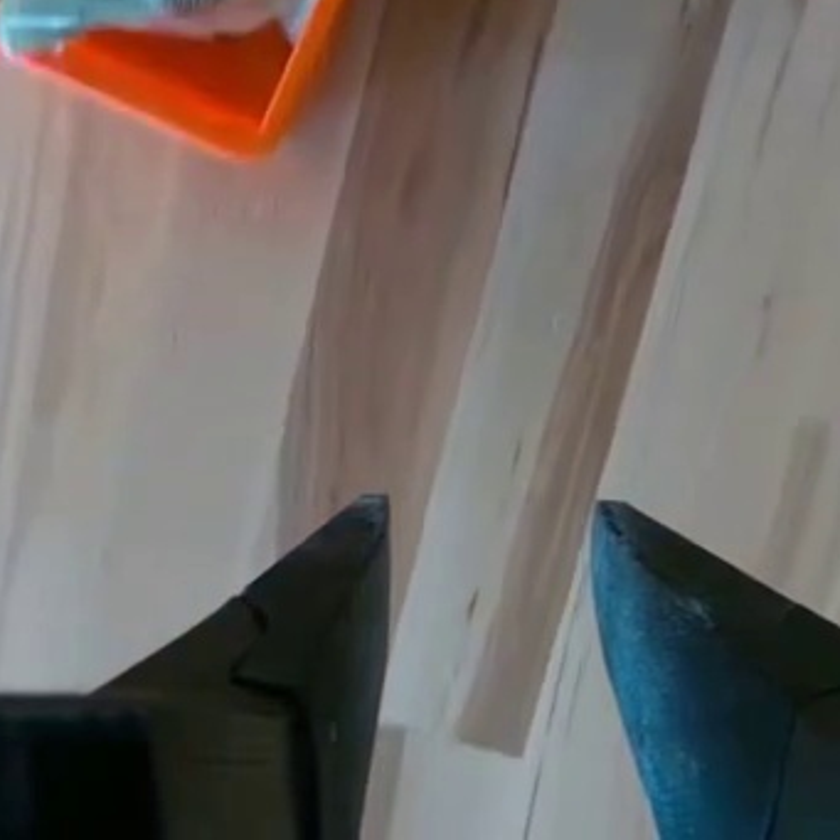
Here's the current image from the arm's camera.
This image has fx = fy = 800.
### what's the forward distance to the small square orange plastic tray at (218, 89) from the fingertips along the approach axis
127 millimetres

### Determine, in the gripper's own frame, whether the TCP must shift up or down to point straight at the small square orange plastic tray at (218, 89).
up

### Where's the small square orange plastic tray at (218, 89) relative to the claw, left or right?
left

